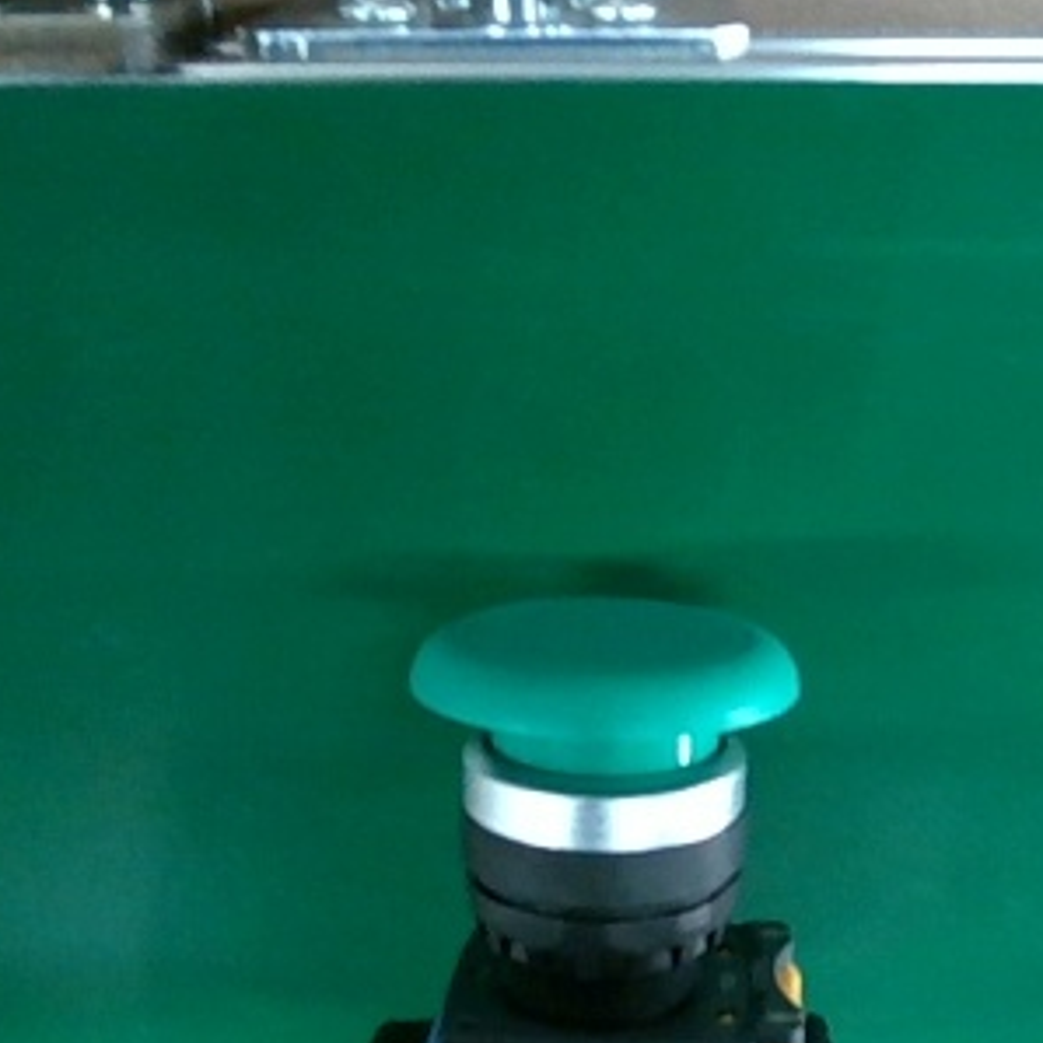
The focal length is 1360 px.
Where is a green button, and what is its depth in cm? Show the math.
Location: (586, 687)
Edge pixels: (414, 687), (796, 687)
Size in pixels = 796 - 414 = 382 px
Physical size ~ 3.9 cm
Depth = focal length * physical size / size in pixels = 1360 * 3.9 / 382 = 13.9 cm
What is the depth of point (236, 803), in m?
0.172
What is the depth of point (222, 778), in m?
0.170
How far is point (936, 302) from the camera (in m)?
0.143
